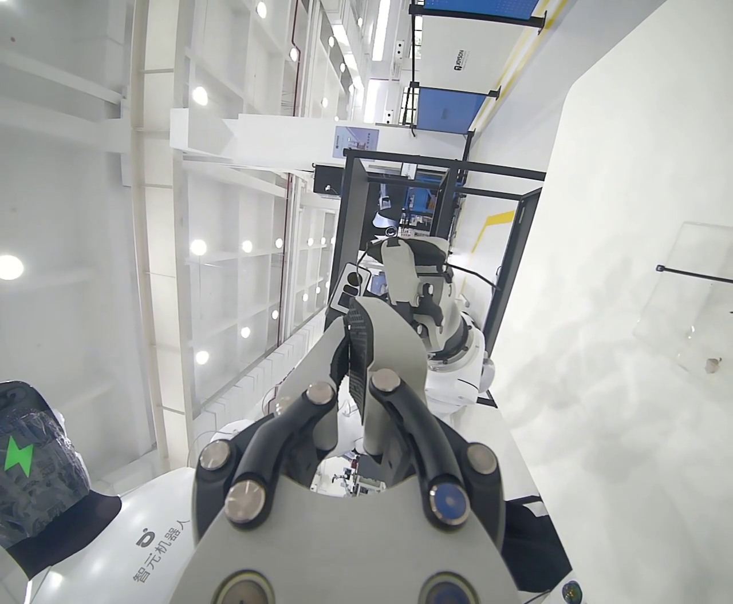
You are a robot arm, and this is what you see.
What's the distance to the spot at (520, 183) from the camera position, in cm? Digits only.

215.2

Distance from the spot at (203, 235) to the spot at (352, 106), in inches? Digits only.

165.2

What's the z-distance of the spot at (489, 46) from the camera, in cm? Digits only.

269.6

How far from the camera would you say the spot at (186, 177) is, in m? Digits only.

2.967

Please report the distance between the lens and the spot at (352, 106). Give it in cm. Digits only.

549.0

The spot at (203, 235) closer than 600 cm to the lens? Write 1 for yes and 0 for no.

1

